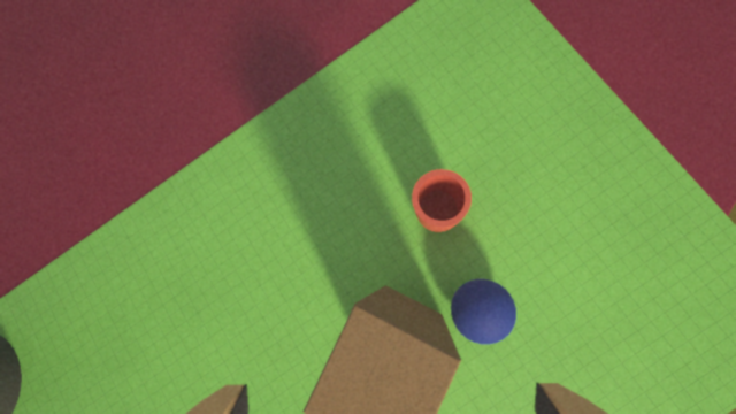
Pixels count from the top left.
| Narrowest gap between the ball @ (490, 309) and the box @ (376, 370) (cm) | 0.5 centimeters |
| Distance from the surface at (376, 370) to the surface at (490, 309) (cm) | 11.4 centimeters |
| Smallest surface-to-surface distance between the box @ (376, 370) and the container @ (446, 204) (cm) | 5.1 centimeters |
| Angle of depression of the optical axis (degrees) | 78 degrees |
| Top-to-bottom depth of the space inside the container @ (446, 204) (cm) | 4.6 centimeters |
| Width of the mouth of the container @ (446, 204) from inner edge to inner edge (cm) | 3.0 centimeters |
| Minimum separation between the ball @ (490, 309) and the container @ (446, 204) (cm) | 3.8 centimeters |
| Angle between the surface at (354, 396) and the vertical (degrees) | 90 degrees |
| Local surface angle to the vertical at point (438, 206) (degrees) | 90 degrees |
